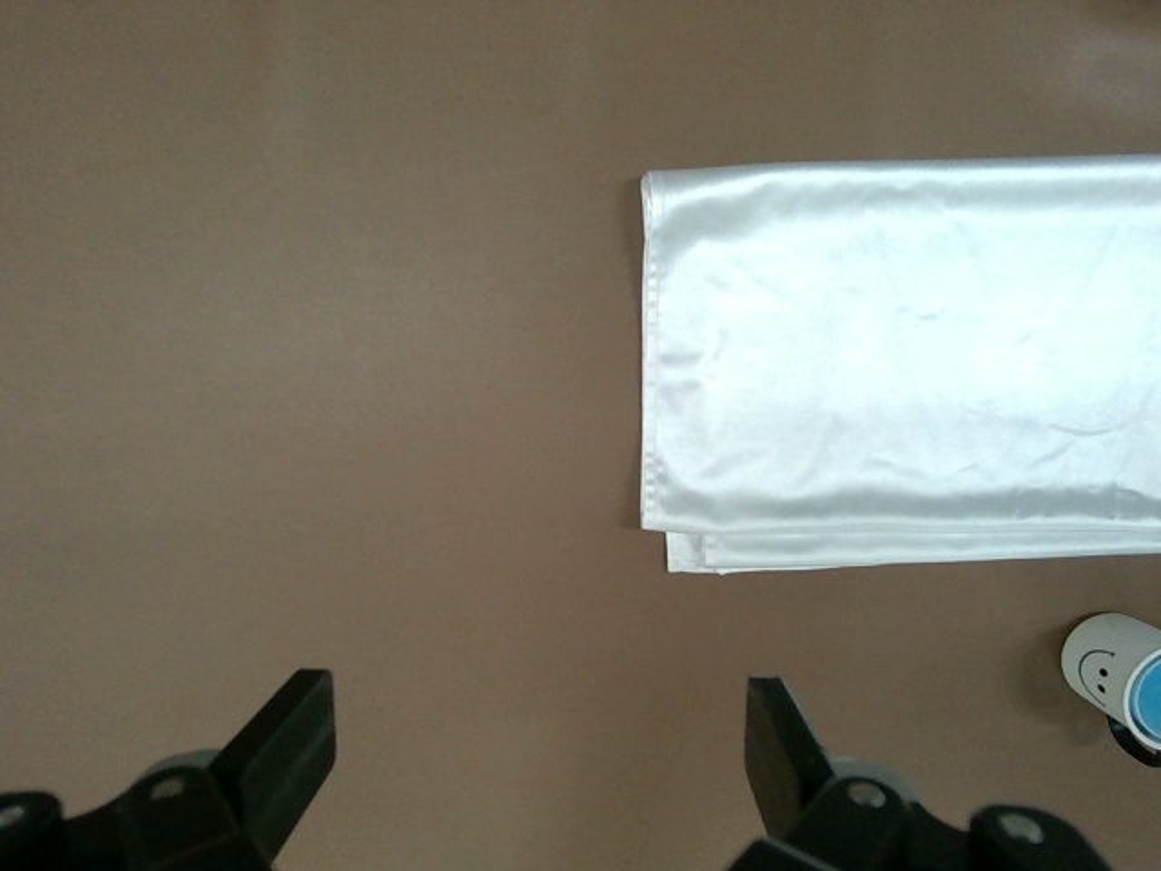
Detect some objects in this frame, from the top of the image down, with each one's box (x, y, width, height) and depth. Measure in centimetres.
white folded cloth: [640, 156, 521, 416], 62.4 cm
white smiley mug: [1061, 613, 100, 151], 60.1 cm

